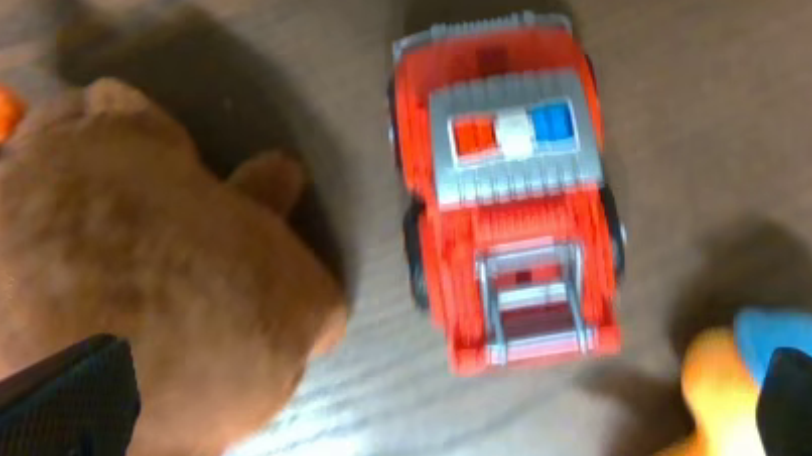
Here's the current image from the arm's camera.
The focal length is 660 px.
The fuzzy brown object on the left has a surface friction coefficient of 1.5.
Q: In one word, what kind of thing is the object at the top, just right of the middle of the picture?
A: Truck
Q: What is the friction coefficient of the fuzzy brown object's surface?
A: It is 1.5.
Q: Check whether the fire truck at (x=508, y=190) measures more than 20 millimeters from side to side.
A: Yes
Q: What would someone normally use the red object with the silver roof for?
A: It is a toy for children to play with.
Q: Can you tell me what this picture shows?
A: A red toy vehicle with a silver roof sits on a brownish surface, with a fuzzy brown object on the left, a partly visible yellow and blue object at the lower right, and dark gripper tips at the bottom corners.
